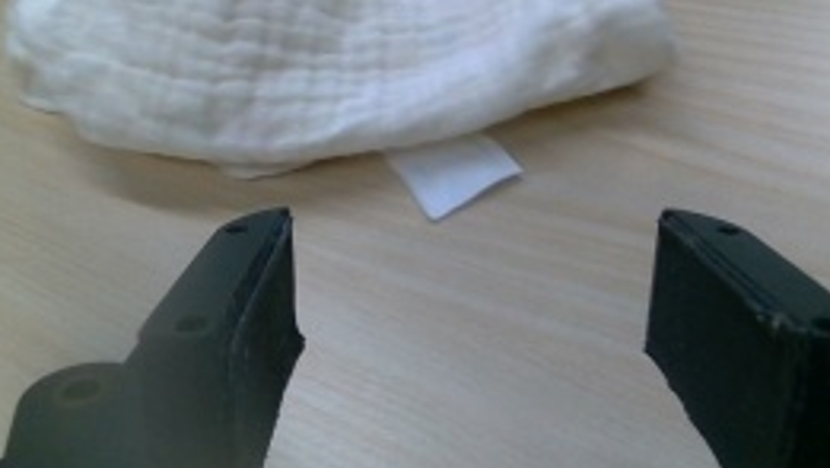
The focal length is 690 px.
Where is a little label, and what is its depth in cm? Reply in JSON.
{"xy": [456, 176], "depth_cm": 19.2}
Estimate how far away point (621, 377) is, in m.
0.15
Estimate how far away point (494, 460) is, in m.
0.14
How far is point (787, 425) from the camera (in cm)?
7.1
